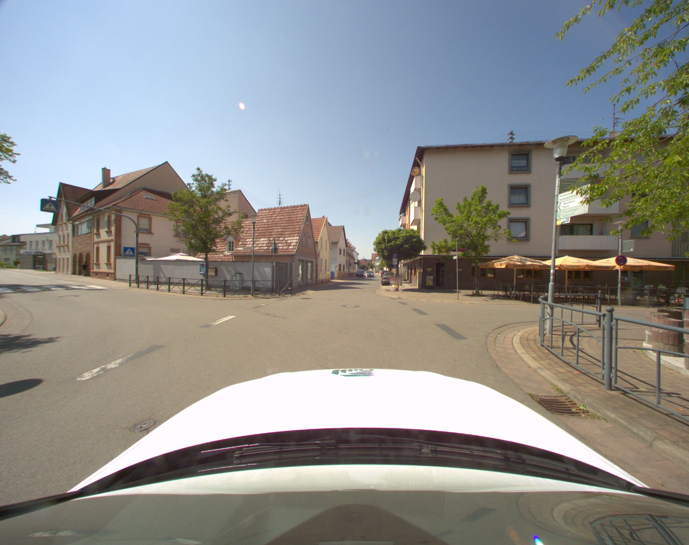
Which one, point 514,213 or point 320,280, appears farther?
point 320,280

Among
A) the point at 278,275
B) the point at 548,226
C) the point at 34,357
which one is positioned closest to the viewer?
the point at 34,357

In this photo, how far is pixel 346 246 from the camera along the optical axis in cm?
4932

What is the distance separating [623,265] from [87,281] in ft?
141

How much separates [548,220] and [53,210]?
1458 inches

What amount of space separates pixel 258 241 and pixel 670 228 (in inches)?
925

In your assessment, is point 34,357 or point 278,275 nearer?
point 34,357

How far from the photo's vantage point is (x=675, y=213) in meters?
5.87

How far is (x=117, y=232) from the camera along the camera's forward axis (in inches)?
995

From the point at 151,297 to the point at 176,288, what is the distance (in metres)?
4.55

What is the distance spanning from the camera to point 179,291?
655 inches

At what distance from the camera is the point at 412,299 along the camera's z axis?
15.9 metres

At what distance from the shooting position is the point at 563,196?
6.26 metres

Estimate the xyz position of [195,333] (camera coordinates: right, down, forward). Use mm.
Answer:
(-3675, 1461, 6163)

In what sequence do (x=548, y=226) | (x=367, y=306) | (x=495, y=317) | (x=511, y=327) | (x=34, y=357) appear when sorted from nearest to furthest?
(x=34, y=357) → (x=511, y=327) → (x=495, y=317) → (x=367, y=306) → (x=548, y=226)

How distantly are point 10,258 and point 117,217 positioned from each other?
81.7 metres

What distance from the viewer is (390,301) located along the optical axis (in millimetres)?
13598

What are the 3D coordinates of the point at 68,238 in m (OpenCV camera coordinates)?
(-39.46, -4.58, 36.28)

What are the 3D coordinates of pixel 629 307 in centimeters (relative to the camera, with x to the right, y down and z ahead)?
(1482, 190, 1366)

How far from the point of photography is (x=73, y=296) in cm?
1356

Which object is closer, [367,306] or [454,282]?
[367,306]

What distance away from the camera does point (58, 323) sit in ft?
24.4

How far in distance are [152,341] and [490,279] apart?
23129mm
